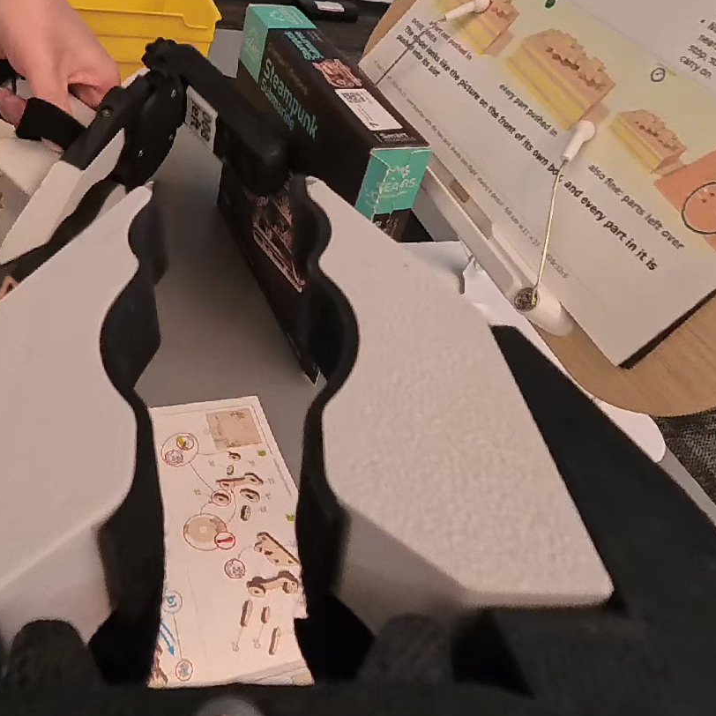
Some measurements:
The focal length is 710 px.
From where this photo was taken, how far away is pixel 504,85? Give it in centimeters.
=> 39.8 cm
Report the depth value at pixel 565,441. Give it in centimeters.
=> 8.6 cm
Determine whether pixel 368,302 is positioned at a distance of less than 24 cm from the camera. Answer yes or no.
=> yes
pixel 121,473 vs pixel 191,471, which is further away
=> pixel 191,471
Please tell me whether pixel 553,606 or pixel 522,294 is farther from the camera.
=> pixel 522,294
So how far is pixel 191,471 from pixel 553,606? Give it in centimeters.
=> 34.1 cm
